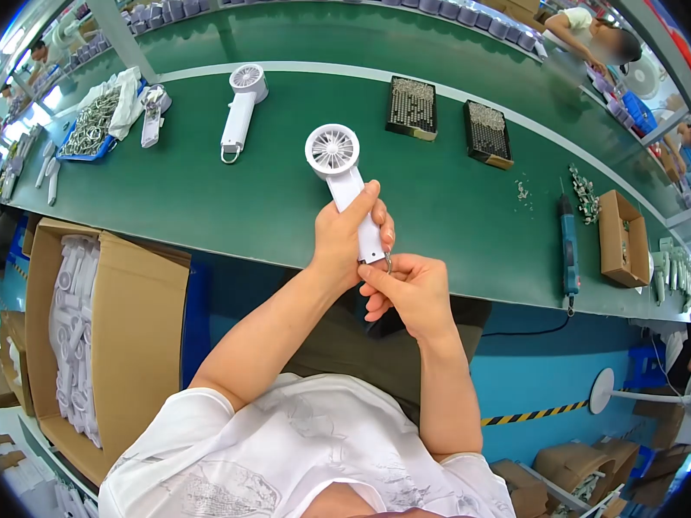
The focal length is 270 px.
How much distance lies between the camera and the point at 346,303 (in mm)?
502

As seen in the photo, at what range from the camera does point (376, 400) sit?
1.284 ft

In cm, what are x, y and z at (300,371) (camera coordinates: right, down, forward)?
(-8.2, 20.4, 44.6)

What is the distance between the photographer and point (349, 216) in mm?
287

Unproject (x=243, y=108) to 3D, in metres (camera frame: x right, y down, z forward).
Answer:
(-0.175, -0.258, 0.376)

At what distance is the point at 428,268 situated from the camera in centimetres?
29.6

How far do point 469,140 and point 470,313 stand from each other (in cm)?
32.7

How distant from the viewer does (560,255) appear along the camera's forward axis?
15.37 inches

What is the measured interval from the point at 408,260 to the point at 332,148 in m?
0.160

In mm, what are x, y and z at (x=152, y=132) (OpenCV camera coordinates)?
(-368, -239, 360)

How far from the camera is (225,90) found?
0.413 m

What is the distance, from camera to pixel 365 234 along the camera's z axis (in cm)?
31.1

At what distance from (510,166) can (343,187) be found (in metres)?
0.342

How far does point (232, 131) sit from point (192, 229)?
176 millimetres

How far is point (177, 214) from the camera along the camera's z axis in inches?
15.39

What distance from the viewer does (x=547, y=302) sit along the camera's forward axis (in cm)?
38.3
